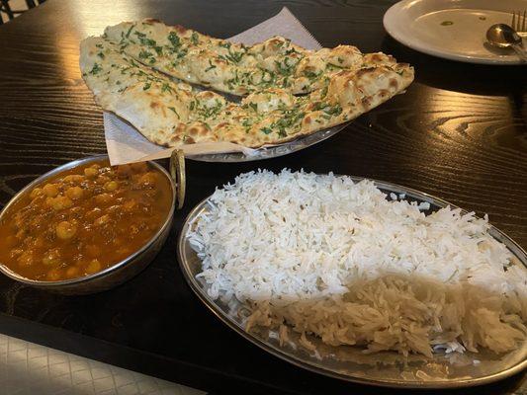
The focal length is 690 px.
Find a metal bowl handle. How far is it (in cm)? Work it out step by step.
Location: (178, 176)
Edges: (176, 149), (180, 207)
Size in pixels = sqrt((180 - 176)**2 + (207 - 149)**2) = 58 px
Actual size ~ 4.5 cm
Depth = focal length * actual size / size in pixels = 690 * 4.5 / 58 = 53.5 cm
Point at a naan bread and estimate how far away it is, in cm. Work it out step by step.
Location: (219, 115)
Edges: (92, 91), (400, 91)
Size in pixels = 400 - 92 = 308 px
Actual size ~ 26.8 cm
Depth = focal length * actual size / size in pixels = 690 * 26.8 / 308 = 60.0 cm
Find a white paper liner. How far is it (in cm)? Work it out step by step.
Location: (146, 149)
Edges: (111, 163), (303, 25)
Size in pixels = sqrt((303 - 111)**2 + (163 - 25)**2) = 236 px
Actual size ~ 20.8 cm
Depth = focal length * actual size / size in pixels = 690 * 20.8 / 236 = 60.8 cm
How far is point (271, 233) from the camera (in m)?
0.502
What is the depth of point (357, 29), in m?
0.796
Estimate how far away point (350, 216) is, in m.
0.505
